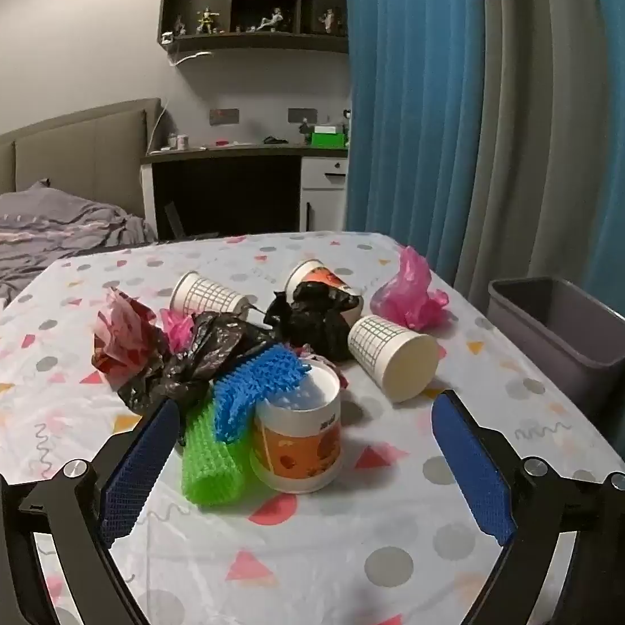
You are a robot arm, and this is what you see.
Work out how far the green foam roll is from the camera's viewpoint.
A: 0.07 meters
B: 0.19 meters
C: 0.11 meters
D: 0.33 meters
B
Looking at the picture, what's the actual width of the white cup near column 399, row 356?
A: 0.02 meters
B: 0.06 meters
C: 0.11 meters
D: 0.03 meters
B
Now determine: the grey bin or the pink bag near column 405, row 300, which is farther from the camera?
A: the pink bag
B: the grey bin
B
